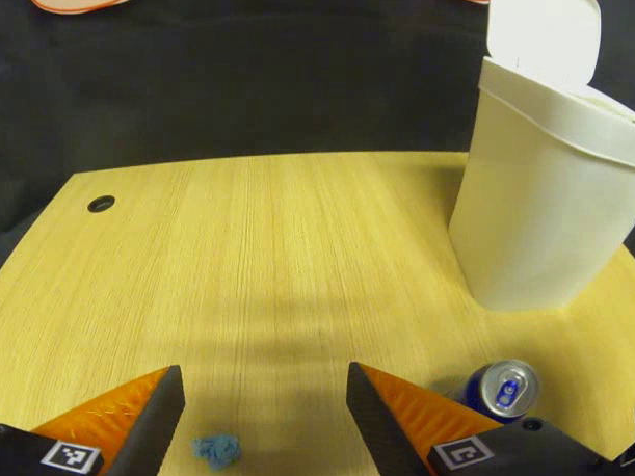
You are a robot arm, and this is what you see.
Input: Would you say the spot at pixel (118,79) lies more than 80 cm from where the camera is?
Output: no
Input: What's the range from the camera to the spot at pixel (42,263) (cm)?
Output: 32.4
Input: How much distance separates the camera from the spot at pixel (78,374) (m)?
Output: 0.221
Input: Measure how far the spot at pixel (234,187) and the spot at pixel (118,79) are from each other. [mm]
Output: 273
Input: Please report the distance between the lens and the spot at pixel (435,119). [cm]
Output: 51.6
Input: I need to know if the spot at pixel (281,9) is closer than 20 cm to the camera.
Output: no
